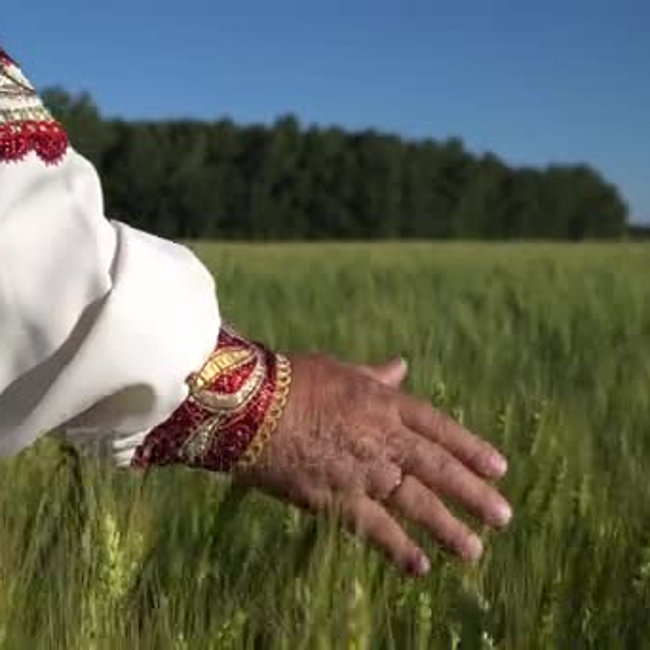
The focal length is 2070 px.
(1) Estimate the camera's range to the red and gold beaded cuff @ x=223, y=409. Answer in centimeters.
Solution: 137.0 centimeters
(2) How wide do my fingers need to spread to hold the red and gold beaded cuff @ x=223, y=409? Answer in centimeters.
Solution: 6.7 centimeters
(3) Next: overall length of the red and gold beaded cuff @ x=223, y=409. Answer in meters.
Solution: 0.115 meters
